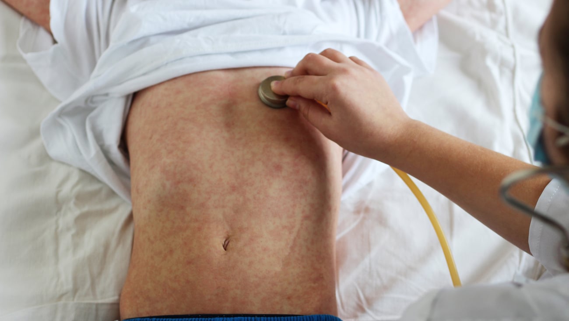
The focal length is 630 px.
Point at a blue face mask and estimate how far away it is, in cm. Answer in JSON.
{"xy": [537, 127], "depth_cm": 69.5}
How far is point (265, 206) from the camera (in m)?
0.997
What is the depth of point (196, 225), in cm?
98.0
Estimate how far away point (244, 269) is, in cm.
96.7
